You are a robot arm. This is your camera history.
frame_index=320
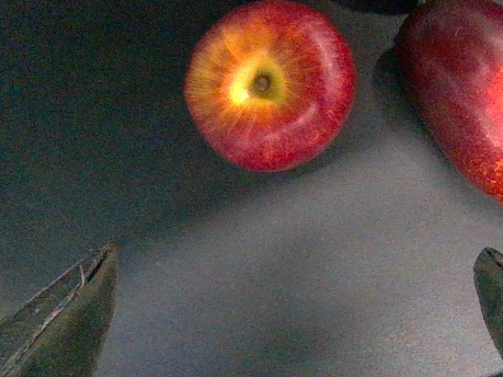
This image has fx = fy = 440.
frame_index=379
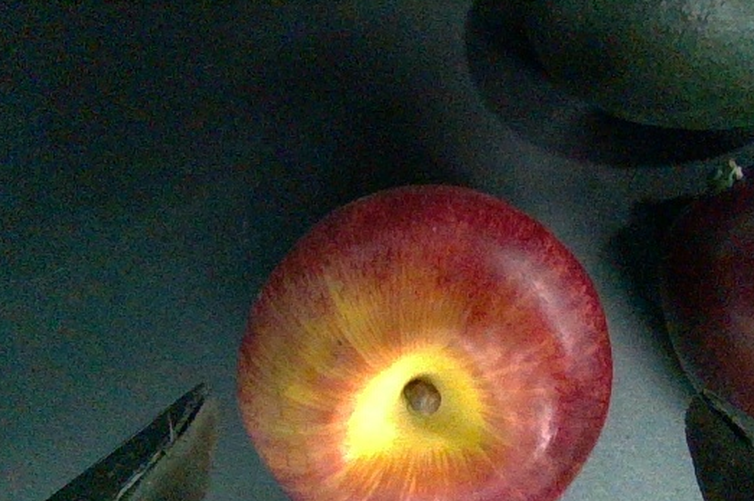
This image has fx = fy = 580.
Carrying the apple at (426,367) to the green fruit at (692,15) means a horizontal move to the right in the frame.
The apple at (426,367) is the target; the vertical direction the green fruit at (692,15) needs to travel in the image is down.
